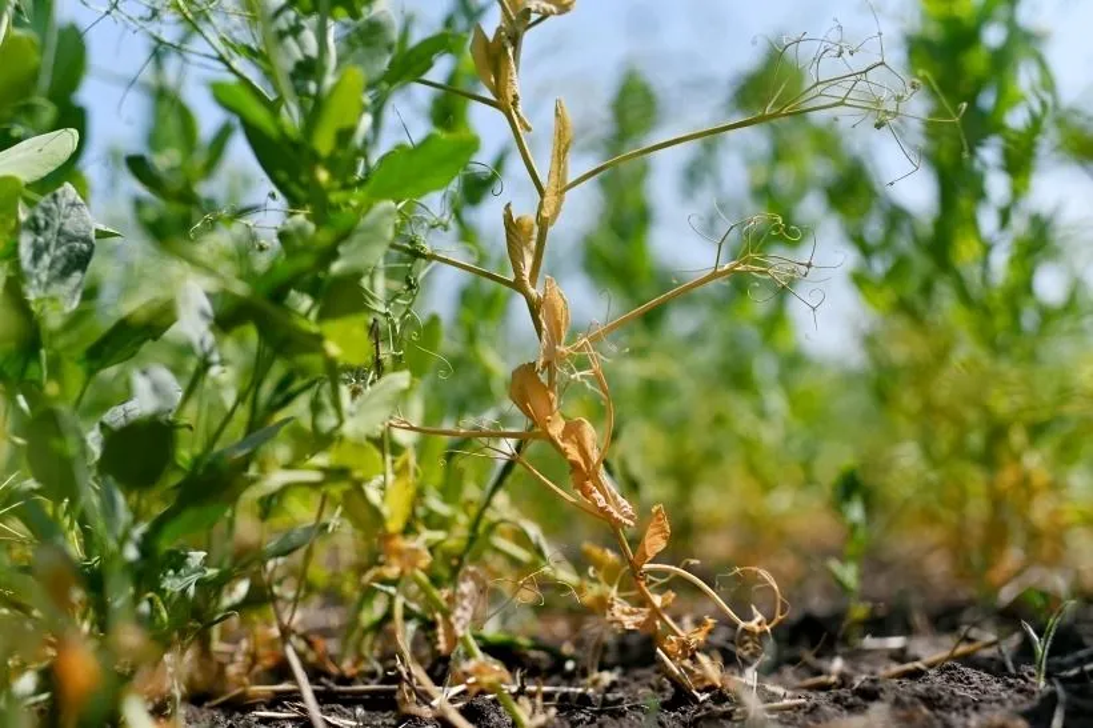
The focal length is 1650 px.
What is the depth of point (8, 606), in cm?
39.8
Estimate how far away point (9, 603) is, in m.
0.40
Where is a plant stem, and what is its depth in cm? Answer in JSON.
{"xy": [696, 136], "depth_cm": 40.6}
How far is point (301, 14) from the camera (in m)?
0.45
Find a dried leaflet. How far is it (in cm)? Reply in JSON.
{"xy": [557, 168], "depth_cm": 41.1}
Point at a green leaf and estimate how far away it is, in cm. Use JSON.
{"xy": [56, 247], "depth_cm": 38.6}
